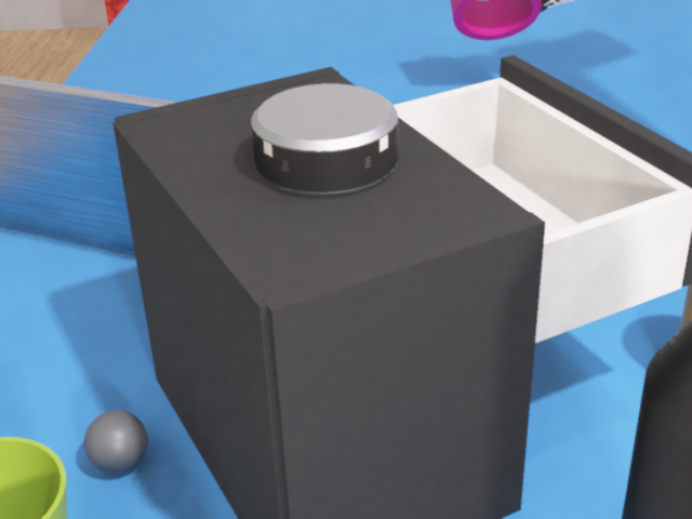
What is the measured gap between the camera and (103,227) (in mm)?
918

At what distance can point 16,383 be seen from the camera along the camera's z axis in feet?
2.595

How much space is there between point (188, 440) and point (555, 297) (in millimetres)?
284

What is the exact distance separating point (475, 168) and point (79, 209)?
35.2 cm

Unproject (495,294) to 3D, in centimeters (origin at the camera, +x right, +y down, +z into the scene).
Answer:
(8.1, 1.9, 55.7)

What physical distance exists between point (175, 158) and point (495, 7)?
0.630m

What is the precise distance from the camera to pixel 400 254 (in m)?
0.526

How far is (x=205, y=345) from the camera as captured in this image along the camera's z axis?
612 millimetres

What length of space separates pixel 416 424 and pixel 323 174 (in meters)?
0.149

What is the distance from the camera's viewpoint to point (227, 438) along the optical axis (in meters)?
0.630

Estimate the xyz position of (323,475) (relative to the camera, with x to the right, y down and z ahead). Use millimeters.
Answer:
(-12, 118, 561)

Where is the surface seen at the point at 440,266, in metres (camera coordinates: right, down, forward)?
(0.048, 0.004, 0.527)

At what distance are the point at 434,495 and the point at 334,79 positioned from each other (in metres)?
0.292

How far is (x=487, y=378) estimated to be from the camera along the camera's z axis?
587 mm

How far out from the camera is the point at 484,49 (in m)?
1.330

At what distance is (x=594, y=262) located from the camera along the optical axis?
2.023 ft

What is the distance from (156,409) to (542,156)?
34.0 cm

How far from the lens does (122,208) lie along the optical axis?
879mm
